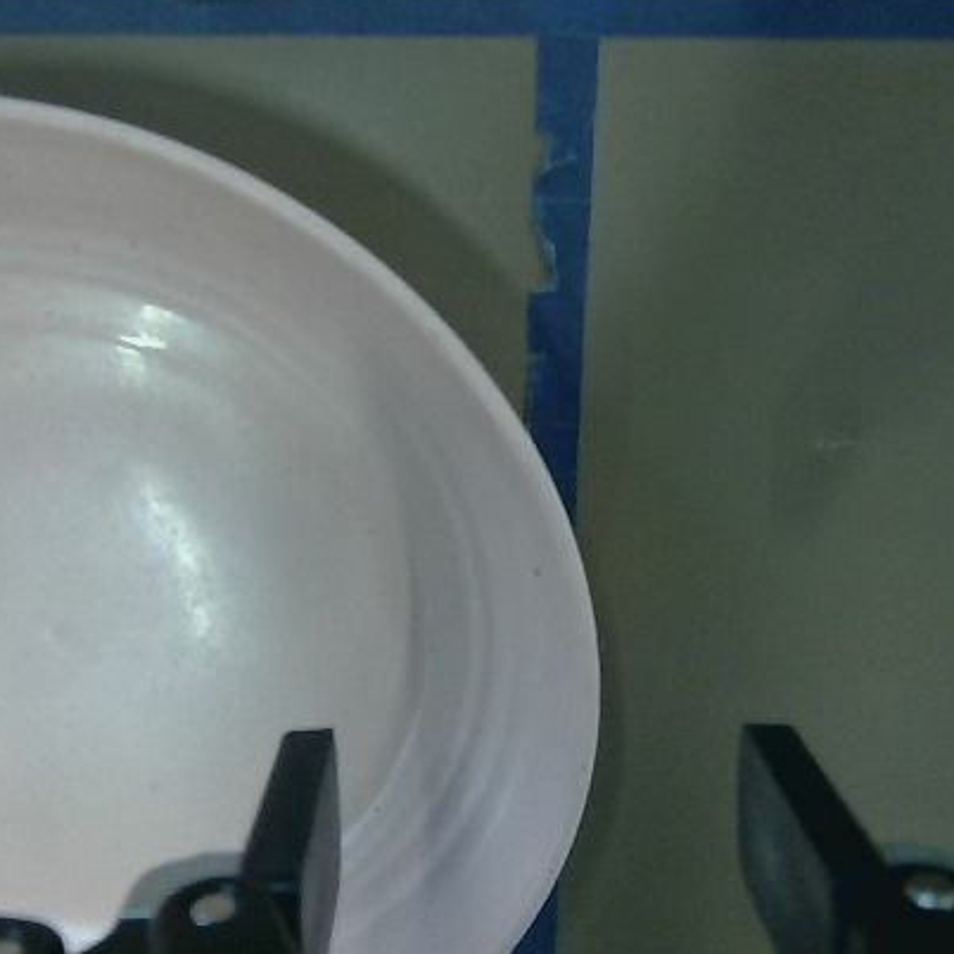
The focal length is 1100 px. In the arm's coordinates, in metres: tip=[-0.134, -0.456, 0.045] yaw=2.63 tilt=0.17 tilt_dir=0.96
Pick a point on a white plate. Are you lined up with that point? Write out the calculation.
White plate: at (93, 480)
Going straight down, the gripper lands at: (524, 655)
Gap right in the picture ≈ -0.077 m
Gap up in the picture ≈ 0.031 m
Picture right, in the arm's axes = (cos(yaw), sin(yaw)) = (cos(2.63), sin(2.63)) = (-0.872, 0.490)
Picture up, in the arm's axes = (-sin(yaw), cos(yaw)) = (-0.490, -0.872)
Move = gap right × picture right + gap up × picture up = -0.077 × (-0.872, 0.490) + 0.031 × (-0.490, -0.872) = (0.052, -0.065) m
New position = tip + move = (-0.134, -0.456) + (0.052, -0.065) = (-0.082, -0.521) m
Length of the move = √(0.052² + (-0.065)²) = 0.083 m
Lined up (within 0.02 m)? 0.083 ≥ 0.02, so no
